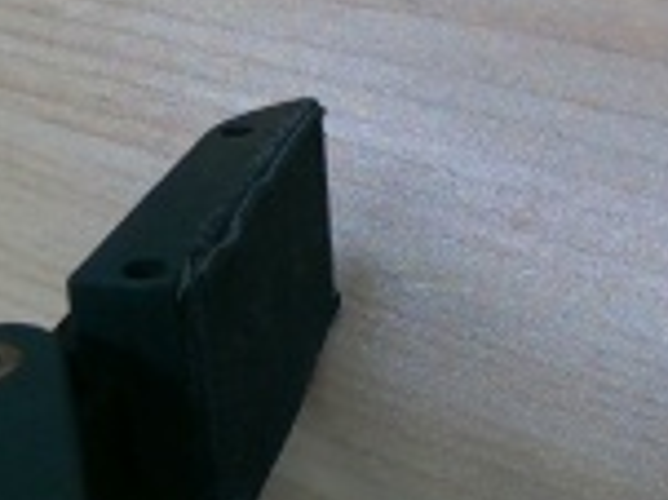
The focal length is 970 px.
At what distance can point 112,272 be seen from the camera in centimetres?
6.8

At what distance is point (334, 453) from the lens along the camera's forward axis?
103mm

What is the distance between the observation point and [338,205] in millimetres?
114

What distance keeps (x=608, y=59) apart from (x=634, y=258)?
2.7cm

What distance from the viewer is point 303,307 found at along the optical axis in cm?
8.7

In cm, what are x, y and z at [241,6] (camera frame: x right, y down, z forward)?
(-1.2, -3.2, 12.7)

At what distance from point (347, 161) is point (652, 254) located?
0.122 ft

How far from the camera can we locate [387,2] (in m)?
0.124

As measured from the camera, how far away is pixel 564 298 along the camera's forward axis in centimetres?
10.4

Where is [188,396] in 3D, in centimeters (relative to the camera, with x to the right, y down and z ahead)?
(-0.9, 0.9, 6.9)

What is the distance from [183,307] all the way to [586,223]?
0.056 metres

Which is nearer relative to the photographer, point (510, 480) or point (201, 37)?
point (510, 480)

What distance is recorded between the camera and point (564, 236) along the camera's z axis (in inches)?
4.21

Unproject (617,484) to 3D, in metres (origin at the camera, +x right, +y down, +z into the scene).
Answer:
(0.028, 0.024, 0.096)

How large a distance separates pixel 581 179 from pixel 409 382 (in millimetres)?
30

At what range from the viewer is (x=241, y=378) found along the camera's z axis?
0.245 feet

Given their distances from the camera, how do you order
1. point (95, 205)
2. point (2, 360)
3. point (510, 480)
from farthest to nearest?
1. point (95, 205)
2. point (510, 480)
3. point (2, 360)

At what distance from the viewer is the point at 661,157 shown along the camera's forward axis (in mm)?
108

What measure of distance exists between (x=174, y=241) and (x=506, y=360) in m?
0.045

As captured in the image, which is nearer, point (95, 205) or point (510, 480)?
point (510, 480)

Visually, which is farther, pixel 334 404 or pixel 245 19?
pixel 245 19

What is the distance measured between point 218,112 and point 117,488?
0.059 m

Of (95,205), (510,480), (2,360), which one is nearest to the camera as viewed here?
(2,360)
